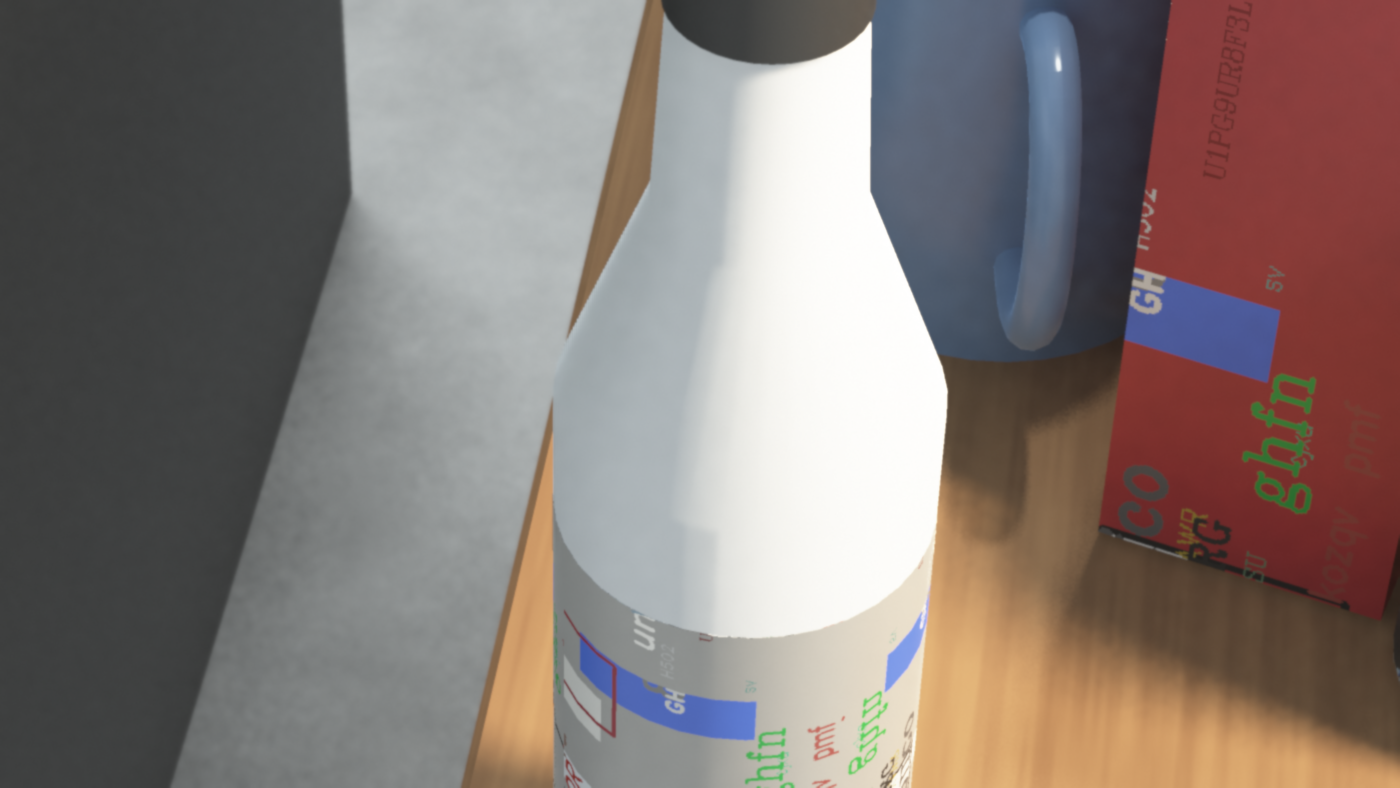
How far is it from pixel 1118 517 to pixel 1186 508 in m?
0.015

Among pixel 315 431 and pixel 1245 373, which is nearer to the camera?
pixel 1245 373

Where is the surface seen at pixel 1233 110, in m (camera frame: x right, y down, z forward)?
(0.093, -0.050, 0.675)

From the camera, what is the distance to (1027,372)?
792mm

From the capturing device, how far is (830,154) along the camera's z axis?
1.768 ft

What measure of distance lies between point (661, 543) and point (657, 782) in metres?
0.054

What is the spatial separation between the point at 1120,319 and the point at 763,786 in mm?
219

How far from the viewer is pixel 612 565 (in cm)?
58.3

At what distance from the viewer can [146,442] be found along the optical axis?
65.94 inches

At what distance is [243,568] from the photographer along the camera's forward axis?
1909 millimetres

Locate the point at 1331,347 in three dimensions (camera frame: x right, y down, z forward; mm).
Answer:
(115, -8, 702)

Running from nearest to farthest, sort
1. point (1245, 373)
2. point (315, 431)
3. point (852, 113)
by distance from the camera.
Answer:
point (852, 113), point (1245, 373), point (315, 431)

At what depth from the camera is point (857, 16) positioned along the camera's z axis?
0.525m

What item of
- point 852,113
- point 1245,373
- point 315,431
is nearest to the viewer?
point 852,113

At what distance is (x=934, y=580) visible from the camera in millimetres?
749

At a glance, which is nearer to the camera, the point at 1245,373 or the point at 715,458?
the point at 715,458

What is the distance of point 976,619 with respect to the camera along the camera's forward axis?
0.742 metres

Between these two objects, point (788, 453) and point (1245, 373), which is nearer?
point (788, 453)

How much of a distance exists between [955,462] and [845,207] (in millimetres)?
230

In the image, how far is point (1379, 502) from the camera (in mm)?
722

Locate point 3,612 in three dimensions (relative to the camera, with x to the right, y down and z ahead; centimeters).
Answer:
(-26.4, 8.3, 146.4)

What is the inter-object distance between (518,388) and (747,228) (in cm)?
146.5

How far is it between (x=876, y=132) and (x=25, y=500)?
77.7 centimetres
